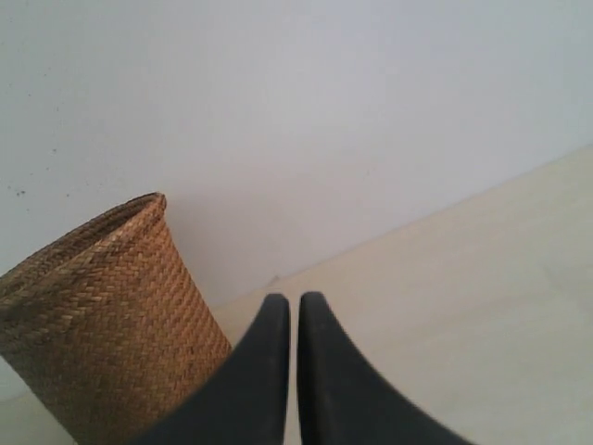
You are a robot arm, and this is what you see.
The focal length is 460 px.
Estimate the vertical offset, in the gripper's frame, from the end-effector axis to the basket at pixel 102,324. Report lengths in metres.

Down 0.211 metres.

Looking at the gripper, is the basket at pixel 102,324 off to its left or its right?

Left.

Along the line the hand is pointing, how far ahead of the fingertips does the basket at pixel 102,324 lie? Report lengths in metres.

Roughly 0.300 metres.

